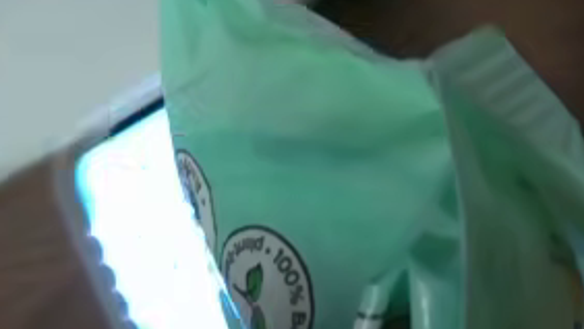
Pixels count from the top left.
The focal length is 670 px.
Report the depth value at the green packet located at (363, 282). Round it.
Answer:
About 8 cm
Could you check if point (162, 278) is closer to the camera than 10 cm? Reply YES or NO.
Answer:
NO
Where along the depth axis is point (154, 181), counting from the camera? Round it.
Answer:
About 20 cm
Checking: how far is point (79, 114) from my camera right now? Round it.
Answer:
About 35 cm
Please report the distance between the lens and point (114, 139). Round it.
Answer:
About 21 cm
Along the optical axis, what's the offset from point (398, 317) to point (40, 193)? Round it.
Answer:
About 31 cm
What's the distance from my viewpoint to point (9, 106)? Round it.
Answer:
About 34 cm
